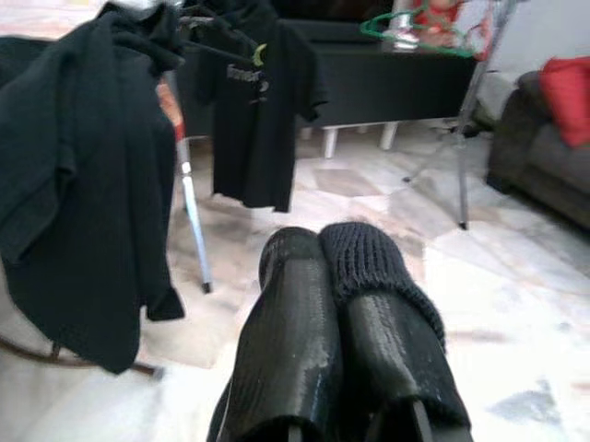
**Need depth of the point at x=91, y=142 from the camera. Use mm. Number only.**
316

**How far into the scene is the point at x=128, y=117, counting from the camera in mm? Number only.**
336

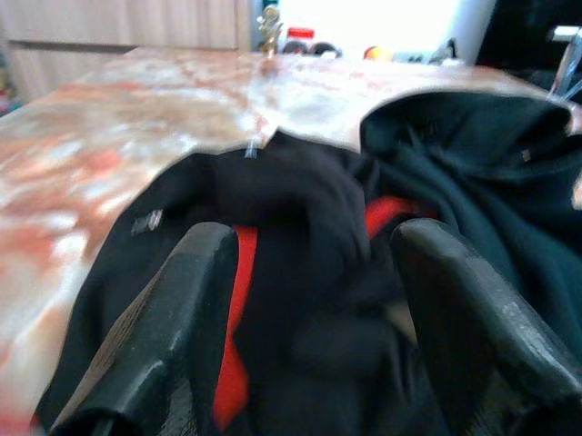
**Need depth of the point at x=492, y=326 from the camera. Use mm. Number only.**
61

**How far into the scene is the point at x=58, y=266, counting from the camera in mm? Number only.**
212

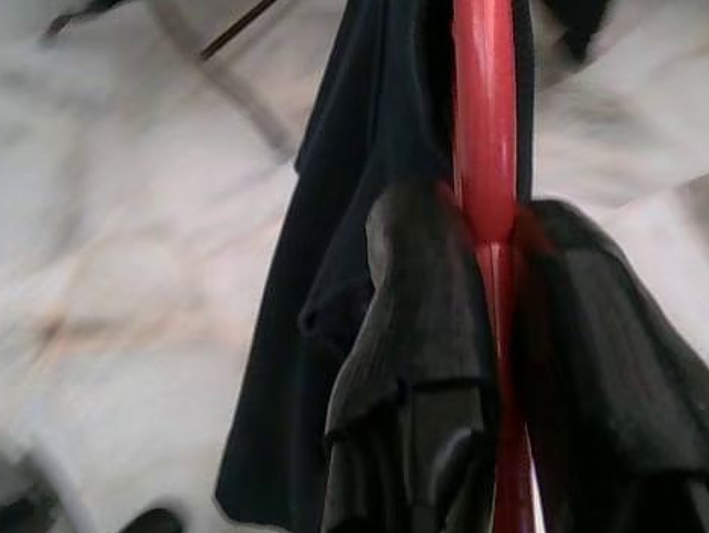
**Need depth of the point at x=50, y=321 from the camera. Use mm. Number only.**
977

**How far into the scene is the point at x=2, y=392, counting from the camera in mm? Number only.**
915

